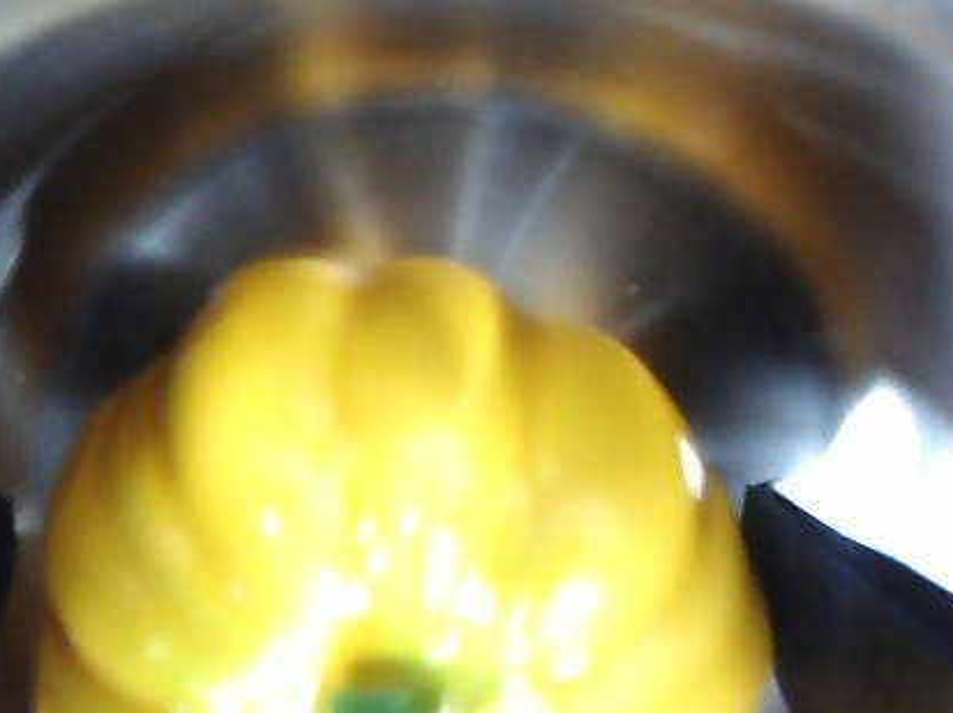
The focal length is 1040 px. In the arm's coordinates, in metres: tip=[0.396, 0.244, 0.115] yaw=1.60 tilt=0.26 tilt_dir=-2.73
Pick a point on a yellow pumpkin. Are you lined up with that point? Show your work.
Yellow pumpkin: pixel (404, 506)
Going straight down, the gripper lands at: (384, 524)
Offset right in the picture ≈ 0.004 m
Offset up in the picture ≈ 0.015 m
Picture right, in the arm's axes = (cos(yaw), sin(yaw)) = (cos(1.60), sin(1.60)) = (-0.029, 1.000)
Picture up, in the arm's axes = (-sin(yaw), cos(yaw)) = (-1.000, -0.029)
Move = offset right · picture right + offset up · picture up = 0.004 · (-0.029, 1.000) + 0.015 · (-1.000, -0.029) = (-0.015, 0.004) m
Goal = tip + move = (0.396, 0.244) + (-0.015, 0.004) = (0.381, 0.248) m
Length of the move = √((-0.015)² + 0.004²) = 0.016 m
Lined up (within 0.02 m)? 0.016 < 0.02, so yes
